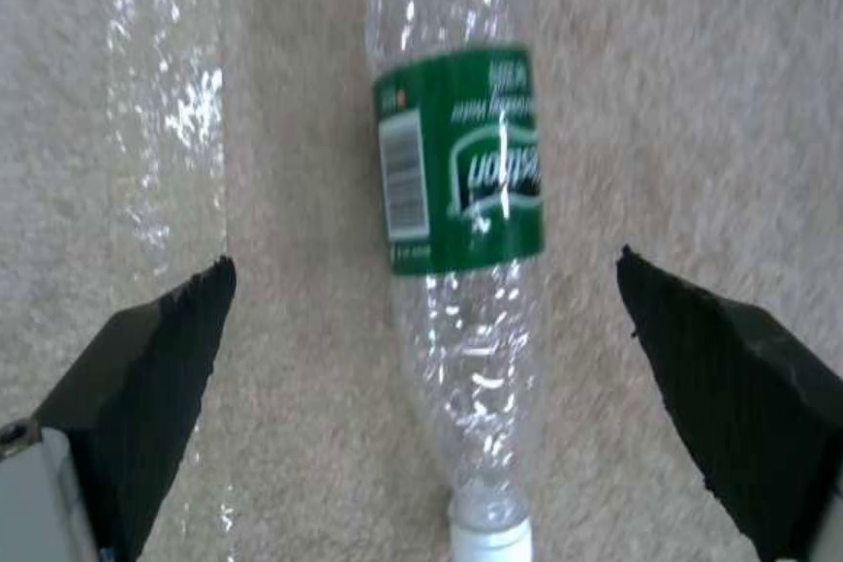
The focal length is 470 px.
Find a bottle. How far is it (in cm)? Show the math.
Position in the image: (447, 55)
Edges: (391, 267), (542, 252)
Apparent size = sqrt((542 - 391)^2 + (267 - 252)^2) = 152 px
Actual size ≈ 5.2 cm
Depth = focal length * actual size / apparent size = 470 * 5.2 / 152 = 16.1 cm
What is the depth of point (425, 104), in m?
0.151
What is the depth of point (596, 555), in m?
0.217
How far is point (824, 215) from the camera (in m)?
0.278
